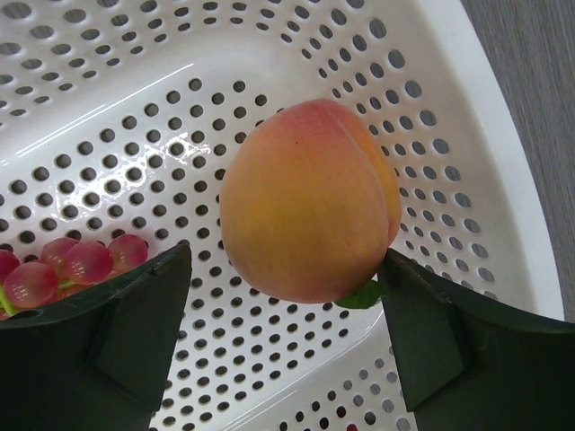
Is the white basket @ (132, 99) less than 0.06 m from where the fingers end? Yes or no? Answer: no
